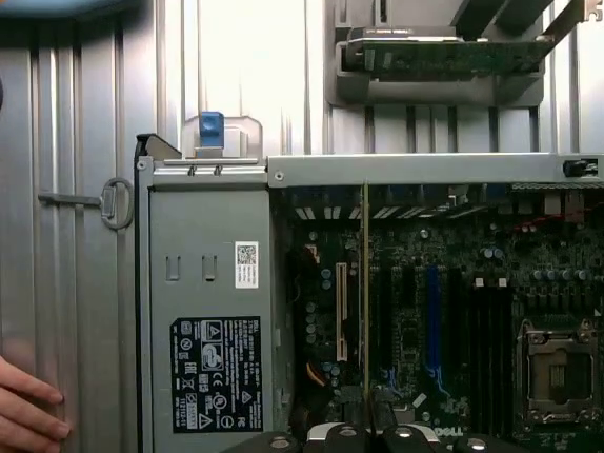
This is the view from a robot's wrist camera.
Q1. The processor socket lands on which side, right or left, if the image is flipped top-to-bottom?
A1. Right.

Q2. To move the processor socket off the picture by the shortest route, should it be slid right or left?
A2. Right.

